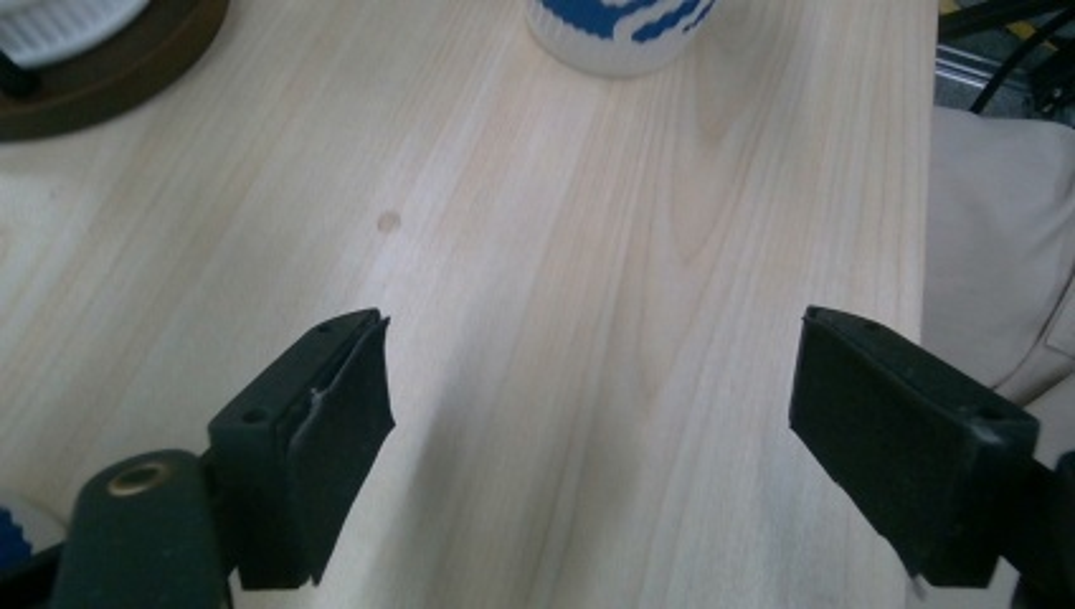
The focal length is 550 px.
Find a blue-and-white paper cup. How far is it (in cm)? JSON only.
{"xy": [609, 36], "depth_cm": 15.9}
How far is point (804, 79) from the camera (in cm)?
18.3
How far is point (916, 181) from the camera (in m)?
0.173
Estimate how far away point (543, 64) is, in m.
0.173
